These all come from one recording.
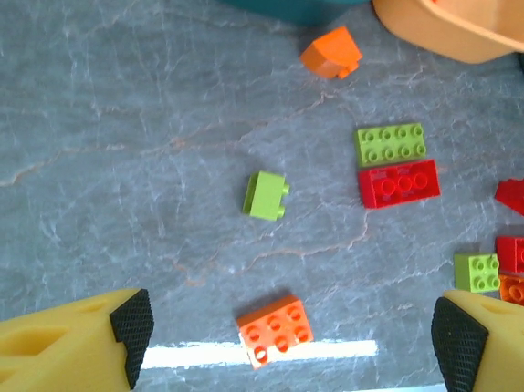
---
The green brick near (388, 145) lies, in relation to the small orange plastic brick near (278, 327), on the right side of it in the image.
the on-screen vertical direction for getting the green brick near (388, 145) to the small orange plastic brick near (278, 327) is down
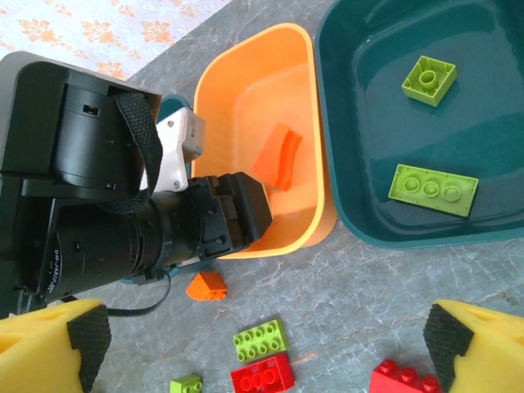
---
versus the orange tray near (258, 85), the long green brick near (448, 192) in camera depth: closer
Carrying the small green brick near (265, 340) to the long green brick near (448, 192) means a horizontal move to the right in the frame.
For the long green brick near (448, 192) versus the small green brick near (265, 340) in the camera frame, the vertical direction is up.
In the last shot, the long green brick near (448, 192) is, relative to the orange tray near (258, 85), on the right.
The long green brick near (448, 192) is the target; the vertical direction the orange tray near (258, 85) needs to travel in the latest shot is down.
